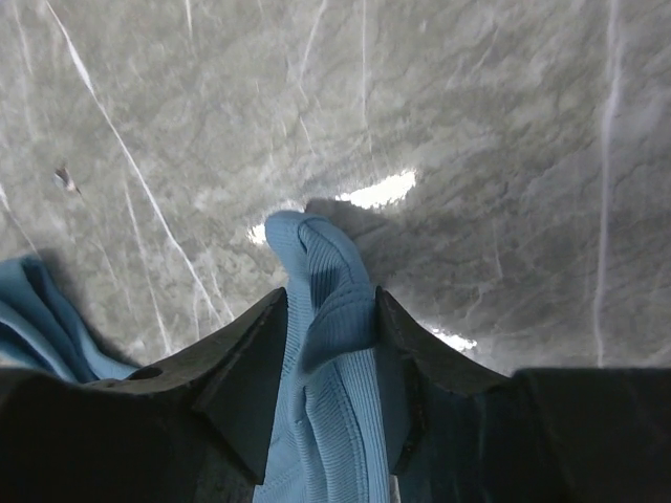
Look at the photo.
From the viewpoint of this photo, the bunched strap at (327,294) is 15.2 centimeters away.
For the surface at (109,249) versus the surface at (67,421), the deeper object is the surface at (109,249).
The depth of the surface at (246,346) is 9.3 centimeters.
